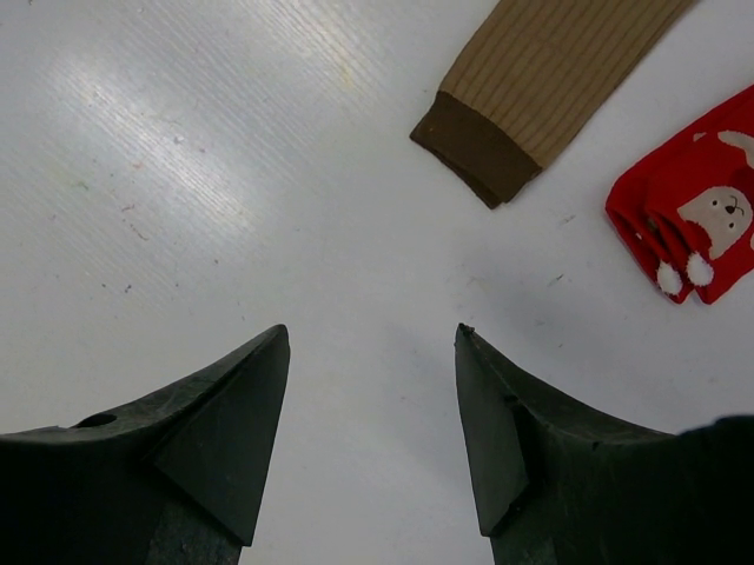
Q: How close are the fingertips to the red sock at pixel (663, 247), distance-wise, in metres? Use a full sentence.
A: The gap between the jaw tips and the red sock at pixel (663, 247) is about 0.197 metres.
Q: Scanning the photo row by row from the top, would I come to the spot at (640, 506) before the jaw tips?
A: No.
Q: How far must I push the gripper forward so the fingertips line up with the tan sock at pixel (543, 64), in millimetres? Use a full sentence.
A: The approach-axis offset between the TCP and the tan sock at pixel (543, 64) is 165 millimetres.
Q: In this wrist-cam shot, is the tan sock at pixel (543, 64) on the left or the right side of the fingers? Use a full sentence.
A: Relative to my fingers, the tan sock at pixel (543, 64) is on my right.
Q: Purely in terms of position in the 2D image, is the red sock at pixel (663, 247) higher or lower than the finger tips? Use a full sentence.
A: The red sock at pixel (663, 247) is higher in the 2D image.
